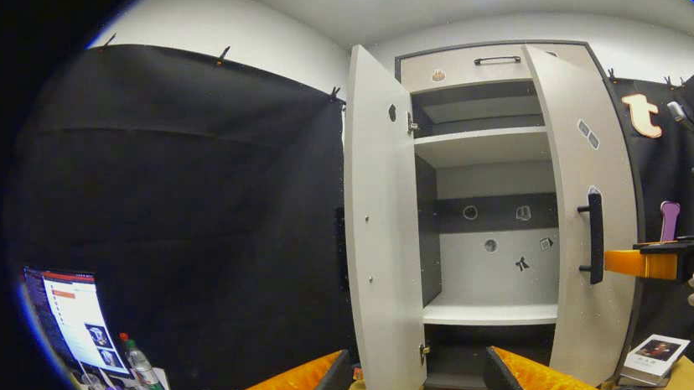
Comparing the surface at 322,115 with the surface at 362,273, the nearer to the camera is the surface at 362,273.
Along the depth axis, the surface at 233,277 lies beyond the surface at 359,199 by 50 centimeters.
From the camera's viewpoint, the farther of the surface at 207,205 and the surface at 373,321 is the surface at 207,205.
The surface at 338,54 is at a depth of 187 centimeters.
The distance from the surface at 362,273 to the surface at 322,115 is 109 centimeters.
